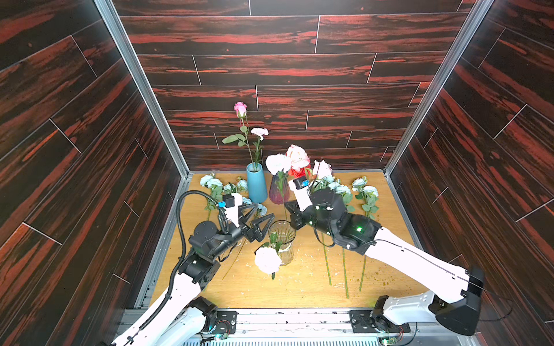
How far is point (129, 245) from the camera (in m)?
0.805
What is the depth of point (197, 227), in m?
0.531
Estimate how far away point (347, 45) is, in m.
0.749
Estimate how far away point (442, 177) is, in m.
0.847
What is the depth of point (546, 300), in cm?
52.9
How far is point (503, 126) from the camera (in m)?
0.615
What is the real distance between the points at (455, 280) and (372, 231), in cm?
16.7
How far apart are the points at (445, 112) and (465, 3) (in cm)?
33.6
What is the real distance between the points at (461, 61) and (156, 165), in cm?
129.3
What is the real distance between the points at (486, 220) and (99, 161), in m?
1.233
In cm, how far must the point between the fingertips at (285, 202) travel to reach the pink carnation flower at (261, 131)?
36.7
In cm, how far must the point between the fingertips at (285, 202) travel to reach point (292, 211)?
10.9
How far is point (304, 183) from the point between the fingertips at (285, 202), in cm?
14.4
